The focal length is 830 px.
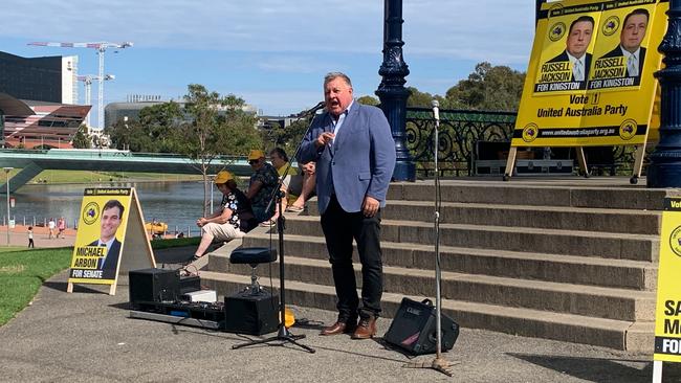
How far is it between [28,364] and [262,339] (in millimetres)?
1730

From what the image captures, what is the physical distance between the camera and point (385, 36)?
1017 cm

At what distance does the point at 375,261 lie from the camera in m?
6.42

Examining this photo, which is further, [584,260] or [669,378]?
[584,260]

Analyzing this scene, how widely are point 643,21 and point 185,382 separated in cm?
593

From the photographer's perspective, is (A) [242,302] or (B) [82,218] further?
(B) [82,218]

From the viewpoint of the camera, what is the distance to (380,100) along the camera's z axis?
1042 centimetres

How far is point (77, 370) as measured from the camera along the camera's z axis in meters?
5.71

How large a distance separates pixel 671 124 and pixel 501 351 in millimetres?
2778

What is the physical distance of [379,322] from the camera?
710 cm

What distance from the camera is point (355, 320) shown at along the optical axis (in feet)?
22.0

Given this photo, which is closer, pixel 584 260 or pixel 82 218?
pixel 584 260

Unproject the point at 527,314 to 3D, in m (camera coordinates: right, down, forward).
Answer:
(1.47, 0.96, 6.50)

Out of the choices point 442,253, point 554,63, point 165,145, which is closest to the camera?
point 442,253

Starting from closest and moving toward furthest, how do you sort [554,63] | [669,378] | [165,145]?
[669,378] → [554,63] → [165,145]

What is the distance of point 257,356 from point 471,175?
703 centimetres

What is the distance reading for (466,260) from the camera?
294 inches

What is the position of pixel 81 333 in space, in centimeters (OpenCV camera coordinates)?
(-218, 120, 699)

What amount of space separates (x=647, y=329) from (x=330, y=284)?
3.13 meters

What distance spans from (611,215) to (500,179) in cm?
310

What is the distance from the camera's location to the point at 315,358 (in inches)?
231

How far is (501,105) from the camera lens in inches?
967

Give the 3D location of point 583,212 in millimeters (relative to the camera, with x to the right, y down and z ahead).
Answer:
(2152, 191, 7359)
